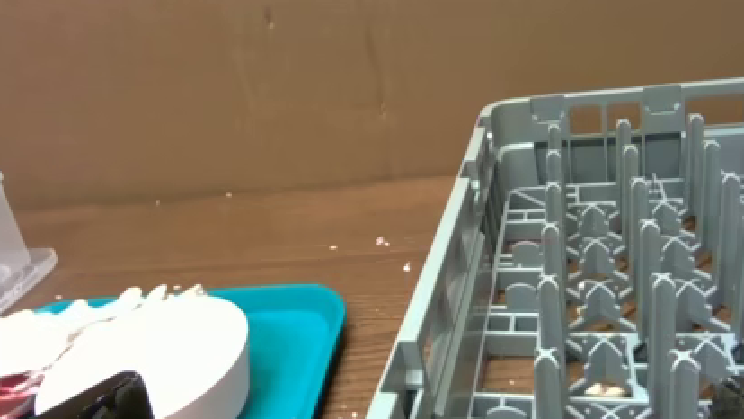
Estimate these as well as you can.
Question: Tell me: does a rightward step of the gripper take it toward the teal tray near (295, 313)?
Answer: No

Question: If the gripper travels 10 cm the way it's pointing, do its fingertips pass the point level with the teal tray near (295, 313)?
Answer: No

